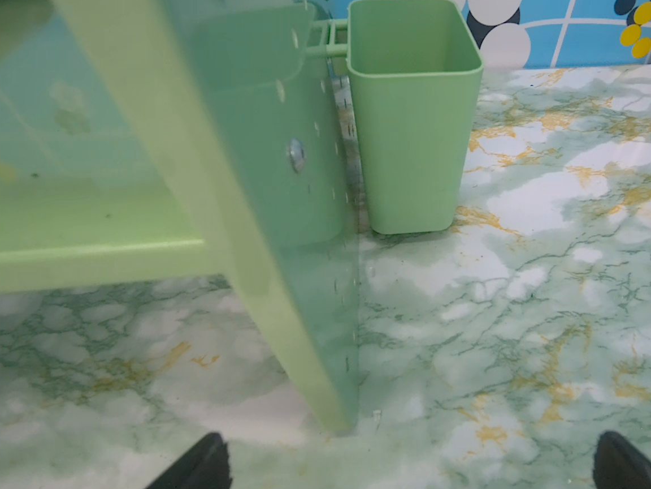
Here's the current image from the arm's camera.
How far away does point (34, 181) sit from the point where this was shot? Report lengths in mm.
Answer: 109 mm.
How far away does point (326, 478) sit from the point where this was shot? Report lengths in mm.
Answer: 166 mm.
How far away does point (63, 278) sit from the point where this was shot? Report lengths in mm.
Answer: 95 mm.
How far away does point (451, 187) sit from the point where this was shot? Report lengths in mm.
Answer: 200 mm.
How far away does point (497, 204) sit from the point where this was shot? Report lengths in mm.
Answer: 242 mm.
